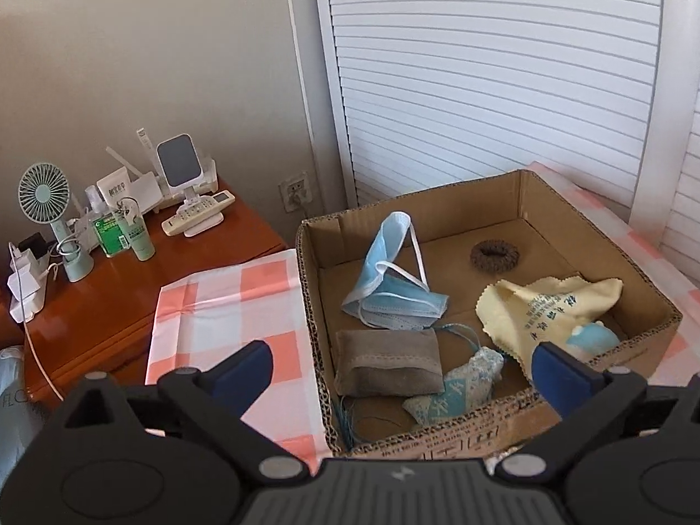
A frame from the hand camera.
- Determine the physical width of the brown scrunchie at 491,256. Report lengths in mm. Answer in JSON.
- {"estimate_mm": 48}
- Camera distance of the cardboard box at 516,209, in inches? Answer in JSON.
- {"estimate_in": 18.1}
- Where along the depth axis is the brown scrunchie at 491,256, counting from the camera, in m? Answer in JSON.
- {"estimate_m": 0.404}
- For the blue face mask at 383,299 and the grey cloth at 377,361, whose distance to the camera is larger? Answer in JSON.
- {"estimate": "blue face mask"}
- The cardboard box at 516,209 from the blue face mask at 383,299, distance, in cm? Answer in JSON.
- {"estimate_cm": 20.2}
